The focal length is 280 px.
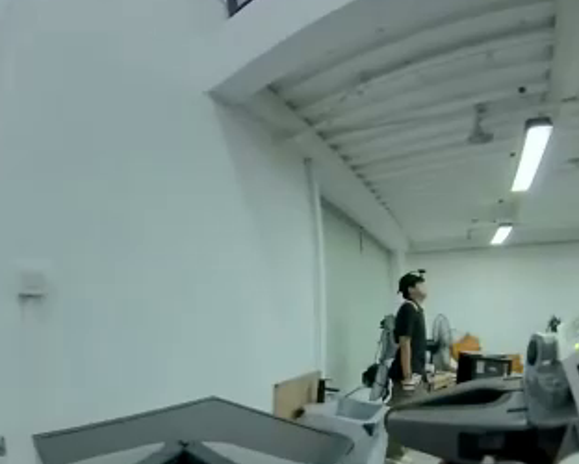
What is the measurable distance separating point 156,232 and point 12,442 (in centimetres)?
90.8

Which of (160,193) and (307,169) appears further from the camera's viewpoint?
(307,169)

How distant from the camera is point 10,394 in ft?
1.36

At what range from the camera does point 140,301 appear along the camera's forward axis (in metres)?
0.89

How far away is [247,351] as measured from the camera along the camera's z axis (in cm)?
136.9

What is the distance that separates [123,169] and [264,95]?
4.021ft

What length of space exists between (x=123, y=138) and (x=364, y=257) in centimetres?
361.2

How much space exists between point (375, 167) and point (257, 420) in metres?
2.93

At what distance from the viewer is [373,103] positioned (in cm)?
216.2

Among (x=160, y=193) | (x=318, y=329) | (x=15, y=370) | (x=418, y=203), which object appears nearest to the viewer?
(x=15, y=370)

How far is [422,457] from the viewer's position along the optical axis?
7.602 feet

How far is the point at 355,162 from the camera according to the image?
302.7 cm

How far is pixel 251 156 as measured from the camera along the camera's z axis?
5.781 feet

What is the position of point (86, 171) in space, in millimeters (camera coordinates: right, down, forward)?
(-670, -251, 815)

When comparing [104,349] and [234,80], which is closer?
[104,349]

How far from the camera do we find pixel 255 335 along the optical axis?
1446 millimetres

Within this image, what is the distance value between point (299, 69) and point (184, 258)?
142.8 cm

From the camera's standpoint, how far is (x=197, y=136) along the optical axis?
4.504 ft

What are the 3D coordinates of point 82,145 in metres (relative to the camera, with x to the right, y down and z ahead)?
(-0.688, -0.353, 0.823)

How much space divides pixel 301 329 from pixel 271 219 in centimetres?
77.1

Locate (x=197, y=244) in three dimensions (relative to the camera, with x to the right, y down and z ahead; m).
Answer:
(-0.398, 0.044, 1.209)

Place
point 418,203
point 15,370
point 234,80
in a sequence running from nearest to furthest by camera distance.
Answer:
point 15,370 → point 234,80 → point 418,203

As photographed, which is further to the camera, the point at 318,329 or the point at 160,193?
the point at 318,329
